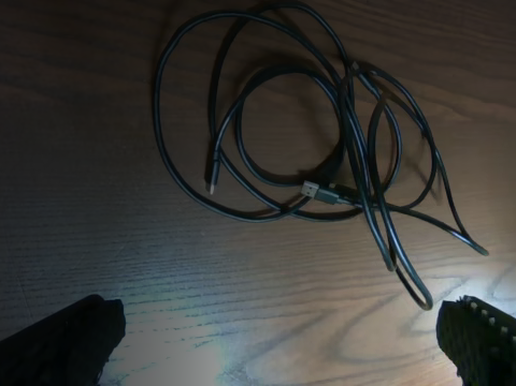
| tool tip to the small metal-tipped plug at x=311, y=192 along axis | 0.179 metres |
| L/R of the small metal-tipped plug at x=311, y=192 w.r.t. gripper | right |
